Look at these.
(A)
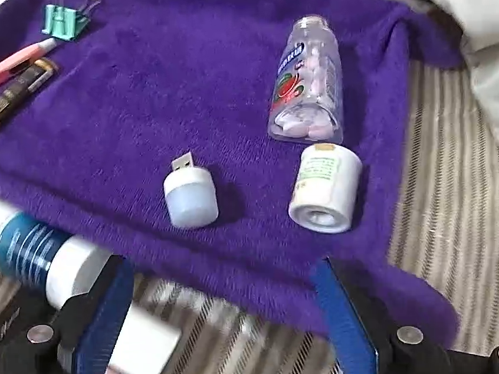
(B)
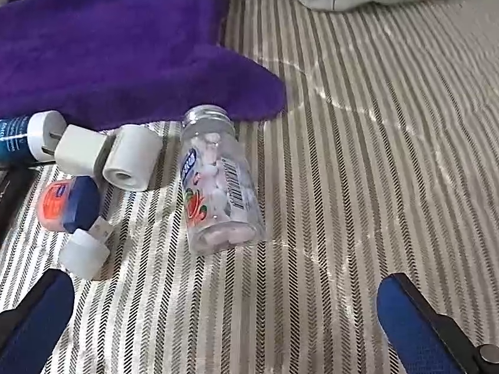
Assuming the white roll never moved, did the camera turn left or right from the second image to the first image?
left
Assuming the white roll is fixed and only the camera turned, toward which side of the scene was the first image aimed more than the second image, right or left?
left
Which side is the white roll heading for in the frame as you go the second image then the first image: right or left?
right
